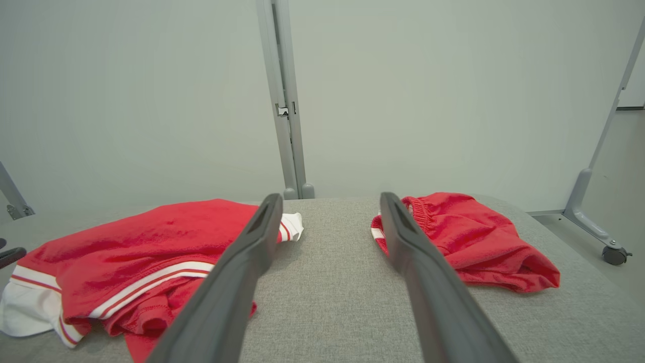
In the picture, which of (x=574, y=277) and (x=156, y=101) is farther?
(x=156, y=101)

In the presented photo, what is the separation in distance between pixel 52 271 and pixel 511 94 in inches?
38.87

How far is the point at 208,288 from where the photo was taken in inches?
2.46

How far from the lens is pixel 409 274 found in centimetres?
7.6

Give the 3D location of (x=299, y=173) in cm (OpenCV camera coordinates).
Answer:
(-6.7, -2.1, 76.7)

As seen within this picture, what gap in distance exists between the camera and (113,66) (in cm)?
62.4

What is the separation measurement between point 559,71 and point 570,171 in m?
0.337

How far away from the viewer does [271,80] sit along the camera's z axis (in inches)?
25.29

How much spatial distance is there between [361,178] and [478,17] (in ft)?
1.668

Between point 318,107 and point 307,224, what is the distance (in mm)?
409

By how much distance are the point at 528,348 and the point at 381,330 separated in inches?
4.91

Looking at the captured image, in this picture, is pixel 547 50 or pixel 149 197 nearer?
pixel 547 50

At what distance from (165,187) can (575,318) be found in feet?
3.043

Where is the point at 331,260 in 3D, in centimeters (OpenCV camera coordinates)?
(1.3, 9.7, 29.9)

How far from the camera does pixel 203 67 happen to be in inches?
24.66

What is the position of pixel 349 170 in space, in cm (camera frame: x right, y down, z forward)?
(8.7, -3.2, 76.5)

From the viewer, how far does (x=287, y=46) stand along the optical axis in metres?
0.617

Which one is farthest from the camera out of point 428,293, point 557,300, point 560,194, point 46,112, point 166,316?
point 560,194

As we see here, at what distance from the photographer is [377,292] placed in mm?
256

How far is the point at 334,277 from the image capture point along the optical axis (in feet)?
0.909

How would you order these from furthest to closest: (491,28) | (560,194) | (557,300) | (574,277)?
(560,194) > (491,28) > (574,277) > (557,300)

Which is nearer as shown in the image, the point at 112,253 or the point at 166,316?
the point at 166,316

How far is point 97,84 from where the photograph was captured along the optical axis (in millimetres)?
642
